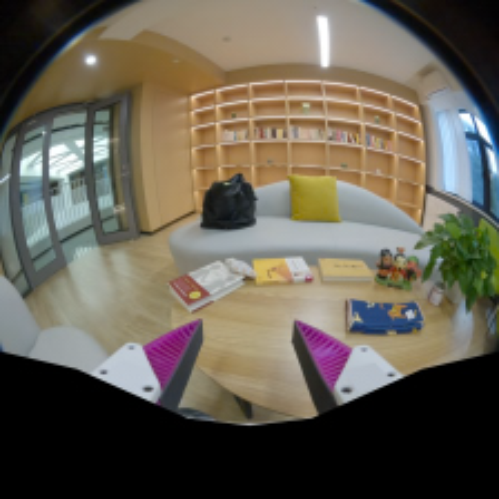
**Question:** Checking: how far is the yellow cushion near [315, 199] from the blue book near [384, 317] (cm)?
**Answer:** 116 centimeters

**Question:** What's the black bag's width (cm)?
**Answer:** 35 centimeters

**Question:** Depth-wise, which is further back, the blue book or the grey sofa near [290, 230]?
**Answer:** the grey sofa

